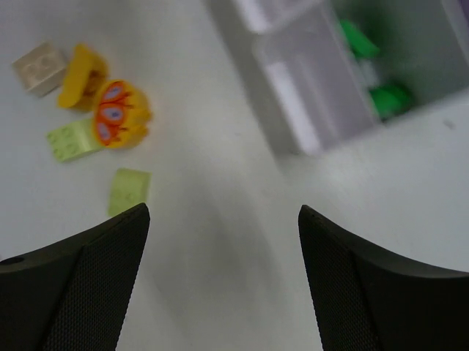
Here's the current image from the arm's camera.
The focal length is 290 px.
Measured across, the lego at (41, 69) comes to two inches.
